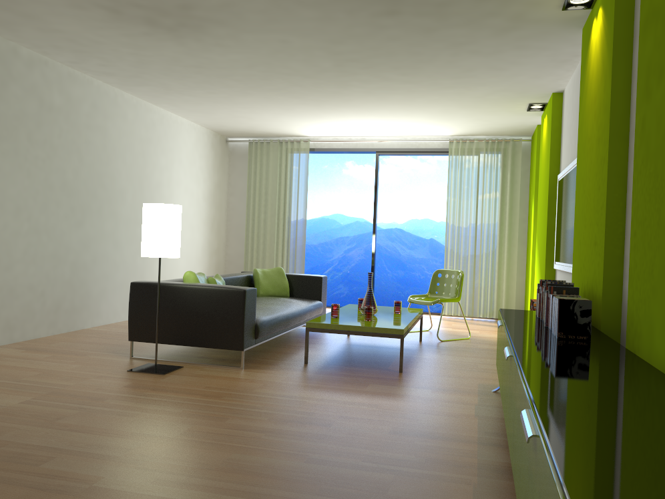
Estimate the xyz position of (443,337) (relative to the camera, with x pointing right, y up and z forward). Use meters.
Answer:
(1.24, -0.99, 6.64)

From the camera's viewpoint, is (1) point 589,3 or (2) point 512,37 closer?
(1) point 589,3

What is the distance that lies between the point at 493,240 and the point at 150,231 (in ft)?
18.1

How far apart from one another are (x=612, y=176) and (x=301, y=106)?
451 cm

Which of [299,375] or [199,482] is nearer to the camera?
[199,482]

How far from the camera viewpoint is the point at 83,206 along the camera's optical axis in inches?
241

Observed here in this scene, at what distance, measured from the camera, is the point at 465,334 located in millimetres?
6966

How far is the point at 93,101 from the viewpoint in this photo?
6.20 meters

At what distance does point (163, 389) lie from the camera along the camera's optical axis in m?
3.88

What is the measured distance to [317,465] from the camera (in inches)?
105

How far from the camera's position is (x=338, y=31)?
179 inches

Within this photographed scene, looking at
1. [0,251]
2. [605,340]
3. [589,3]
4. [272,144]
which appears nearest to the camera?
[605,340]

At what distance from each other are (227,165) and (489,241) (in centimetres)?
427

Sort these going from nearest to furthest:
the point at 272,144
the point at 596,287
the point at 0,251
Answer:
the point at 596,287 → the point at 0,251 → the point at 272,144

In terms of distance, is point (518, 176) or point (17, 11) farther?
point (518, 176)

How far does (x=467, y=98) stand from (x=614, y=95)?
329cm

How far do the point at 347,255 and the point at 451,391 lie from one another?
438 inches

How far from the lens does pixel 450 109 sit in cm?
699

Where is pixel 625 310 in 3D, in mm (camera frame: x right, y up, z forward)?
(1561, -324, 3164)

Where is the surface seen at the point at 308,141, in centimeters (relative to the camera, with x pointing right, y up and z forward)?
(-38, 167, 914)

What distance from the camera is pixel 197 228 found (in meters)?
8.63

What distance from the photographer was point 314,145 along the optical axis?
364 inches

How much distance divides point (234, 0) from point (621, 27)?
7.99 feet
